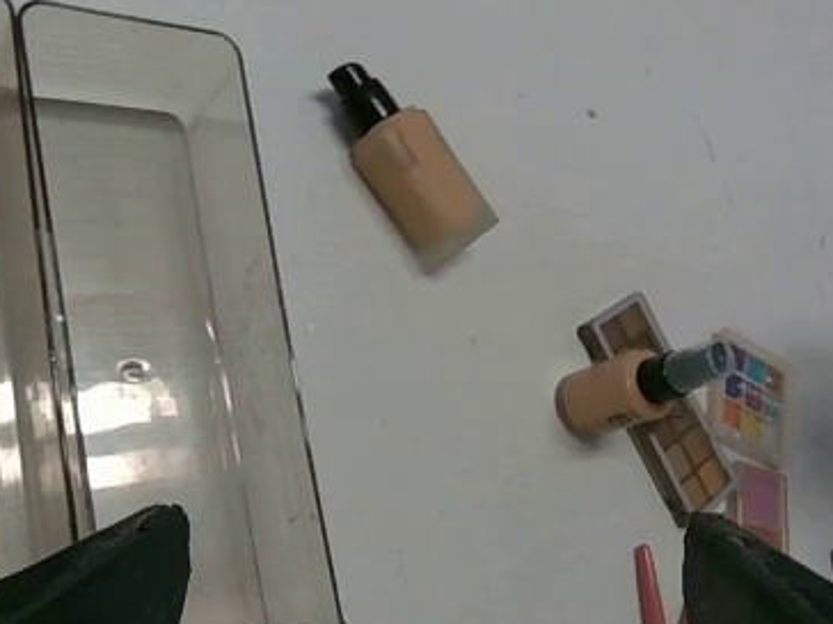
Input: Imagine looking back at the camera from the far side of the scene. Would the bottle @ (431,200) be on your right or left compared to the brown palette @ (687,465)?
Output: right
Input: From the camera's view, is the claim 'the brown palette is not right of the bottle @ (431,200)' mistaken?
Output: yes
